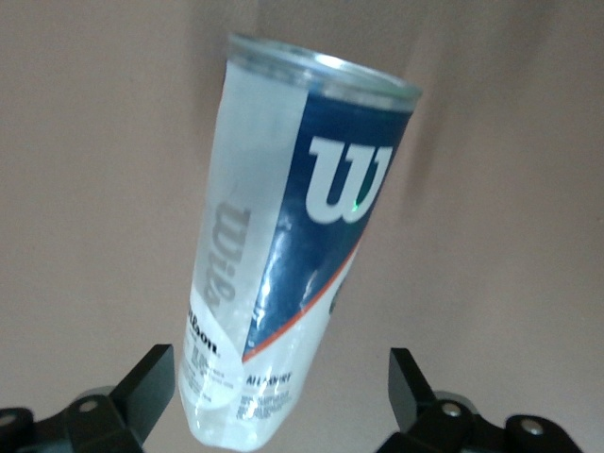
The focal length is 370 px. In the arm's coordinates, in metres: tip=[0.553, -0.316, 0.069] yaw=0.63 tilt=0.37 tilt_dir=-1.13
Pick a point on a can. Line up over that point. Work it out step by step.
Can: pixel (283, 274)
Going straight down, the gripper lands at: (283, 360)
Gap right in the image ≈ 0.003 m
Gap up in the image ≈ 0.050 m
Image right, in the arm's axes = (cos(yaw), sin(yaw)) = (cos(0.63), sin(0.63)) = (0.808, 0.589)
Image up, in the arm's axes = (-sin(yaw), cos(yaw)) = (-0.589, 0.808)
Move = gap right * image right + gap up * image up = 0.003 * (0.808, 0.589) + 0.050 * (-0.589, 0.808) = (-0.027, 0.042) m
Goal = tip + move = (0.553, -0.316) + (-0.027, 0.042) = (0.526, -0.274) m
Length of the move = sqrt((-0.027)^2 + 0.042^2) = 0.050 m
Lined up already (within 0.02 m)? 0.050 >= 0.02, so no
